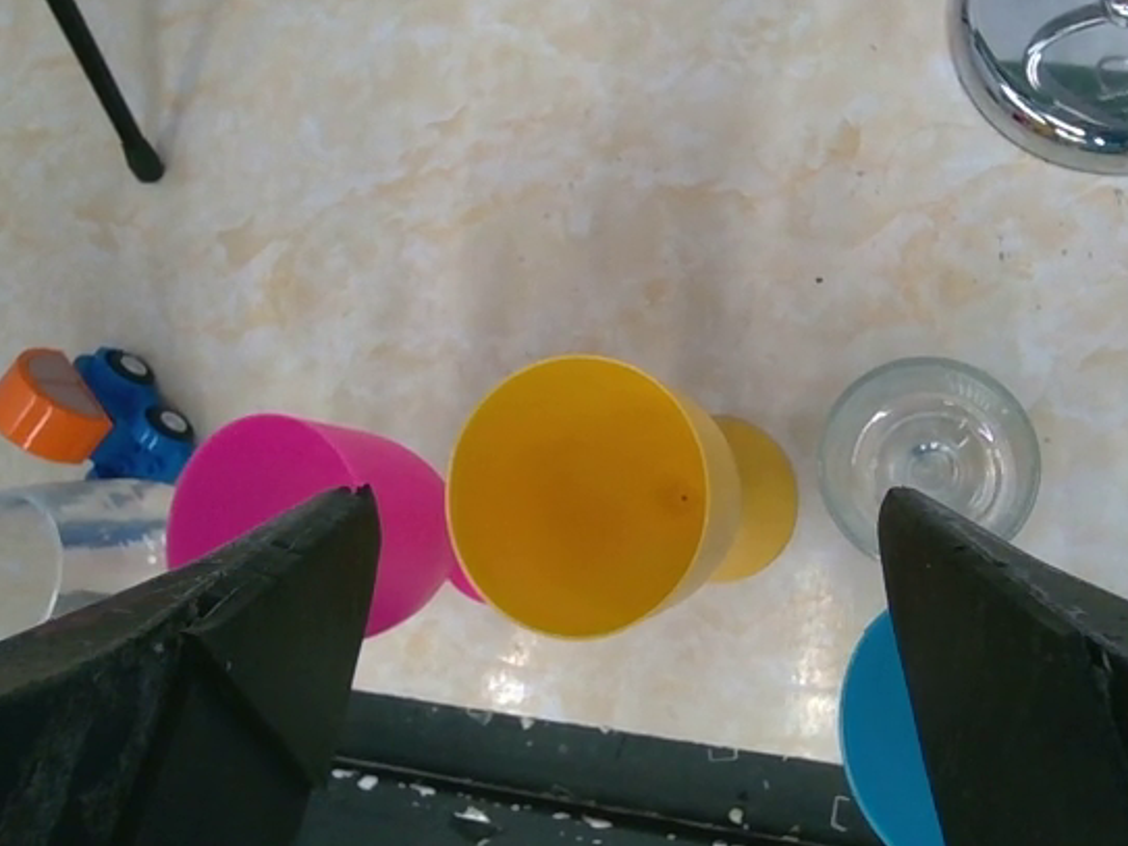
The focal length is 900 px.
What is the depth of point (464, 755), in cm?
45.2
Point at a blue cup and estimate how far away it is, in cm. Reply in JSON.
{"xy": [879, 738], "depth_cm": 22.8}
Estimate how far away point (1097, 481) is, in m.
0.364
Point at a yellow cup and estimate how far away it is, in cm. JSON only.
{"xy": [622, 495], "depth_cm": 29.9}
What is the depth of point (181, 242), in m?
0.544
